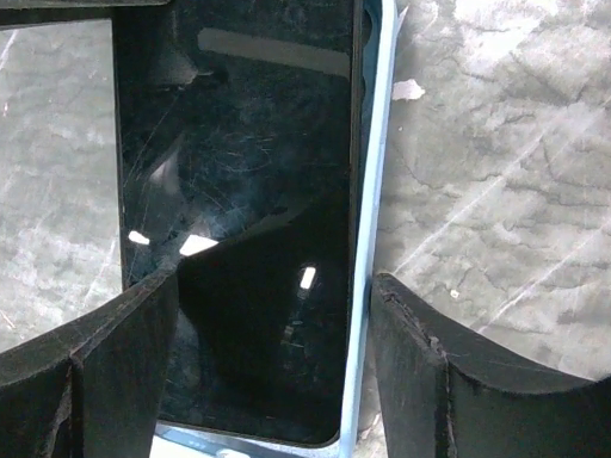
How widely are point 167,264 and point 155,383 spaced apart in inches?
1.70

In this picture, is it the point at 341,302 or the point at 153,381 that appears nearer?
the point at 153,381

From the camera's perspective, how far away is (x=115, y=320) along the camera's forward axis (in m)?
0.102

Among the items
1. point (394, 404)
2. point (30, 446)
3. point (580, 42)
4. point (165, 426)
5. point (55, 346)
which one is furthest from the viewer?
point (165, 426)

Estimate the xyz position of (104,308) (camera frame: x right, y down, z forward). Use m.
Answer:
(-0.043, 0.017, 0.111)

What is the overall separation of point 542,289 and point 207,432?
4.31 inches

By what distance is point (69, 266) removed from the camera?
185mm

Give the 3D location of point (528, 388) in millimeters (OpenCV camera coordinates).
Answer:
(28, 20, 66)

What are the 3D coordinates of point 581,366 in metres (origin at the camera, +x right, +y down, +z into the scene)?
(0.077, 0.038, 0.146)

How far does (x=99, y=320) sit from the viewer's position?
0.103 metres

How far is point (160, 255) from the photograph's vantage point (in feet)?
0.517

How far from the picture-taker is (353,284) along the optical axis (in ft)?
0.478

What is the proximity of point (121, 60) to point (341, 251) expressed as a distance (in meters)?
0.085

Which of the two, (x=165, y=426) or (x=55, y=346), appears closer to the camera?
(x=55, y=346)

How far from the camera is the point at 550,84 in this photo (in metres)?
0.139

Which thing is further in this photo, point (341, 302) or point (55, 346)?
point (341, 302)

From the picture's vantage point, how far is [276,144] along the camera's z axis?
143 millimetres

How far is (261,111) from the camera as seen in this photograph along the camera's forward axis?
0.142 meters

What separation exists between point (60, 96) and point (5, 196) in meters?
0.044

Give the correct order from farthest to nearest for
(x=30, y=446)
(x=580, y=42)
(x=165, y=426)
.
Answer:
(x=165, y=426)
(x=580, y=42)
(x=30, y=446)

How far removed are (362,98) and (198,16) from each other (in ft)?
0.165

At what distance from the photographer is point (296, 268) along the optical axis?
148 millimetres

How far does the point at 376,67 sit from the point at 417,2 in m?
0.023
